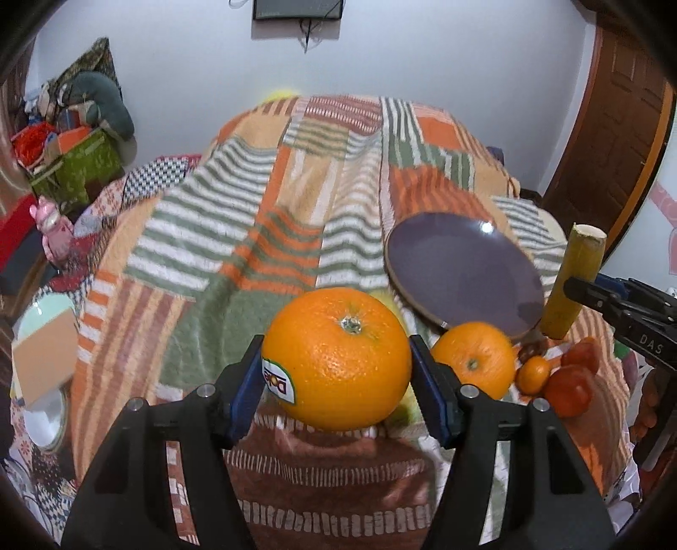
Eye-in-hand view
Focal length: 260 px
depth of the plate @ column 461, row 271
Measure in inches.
10.4
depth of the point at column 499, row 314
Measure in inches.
8.9
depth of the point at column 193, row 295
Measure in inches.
8.8
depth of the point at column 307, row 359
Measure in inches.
3.3
